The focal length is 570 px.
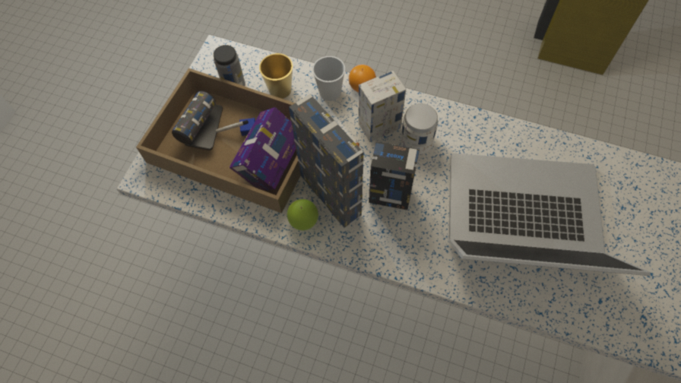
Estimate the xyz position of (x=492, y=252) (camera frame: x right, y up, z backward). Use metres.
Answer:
(0.308, -0.124, -1.152)

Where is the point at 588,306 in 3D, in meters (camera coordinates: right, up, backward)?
(0.545, -0.253, -1.244)

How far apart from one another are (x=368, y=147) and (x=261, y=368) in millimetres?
1066

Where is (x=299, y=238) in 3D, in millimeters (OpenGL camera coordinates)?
(-97, -112, -1331)

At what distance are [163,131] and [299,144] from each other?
1.381 ft

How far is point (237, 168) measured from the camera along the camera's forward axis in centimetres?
131.8

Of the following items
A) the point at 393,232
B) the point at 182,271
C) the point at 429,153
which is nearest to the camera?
the point at 393,232

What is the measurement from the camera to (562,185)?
4.487 feet

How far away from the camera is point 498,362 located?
81.91 inches

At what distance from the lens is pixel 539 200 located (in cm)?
135.0

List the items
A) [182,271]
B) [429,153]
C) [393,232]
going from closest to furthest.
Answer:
[393,232] < [429,153] < [182,271]

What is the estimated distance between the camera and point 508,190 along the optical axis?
1364 millimetres

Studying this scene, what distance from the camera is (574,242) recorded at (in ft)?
4.265

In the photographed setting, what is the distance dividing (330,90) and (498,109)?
4.457 feet

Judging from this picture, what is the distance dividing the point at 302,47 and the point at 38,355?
175.1 centimetres

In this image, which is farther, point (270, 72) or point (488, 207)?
point (270, 72)

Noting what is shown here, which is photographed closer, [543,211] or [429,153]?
[543,211]

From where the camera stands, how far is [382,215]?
1.354 meters

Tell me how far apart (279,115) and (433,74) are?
1497mm

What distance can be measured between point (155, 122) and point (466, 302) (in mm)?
857

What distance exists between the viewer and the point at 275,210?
1359mm

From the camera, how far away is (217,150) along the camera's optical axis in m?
1.444
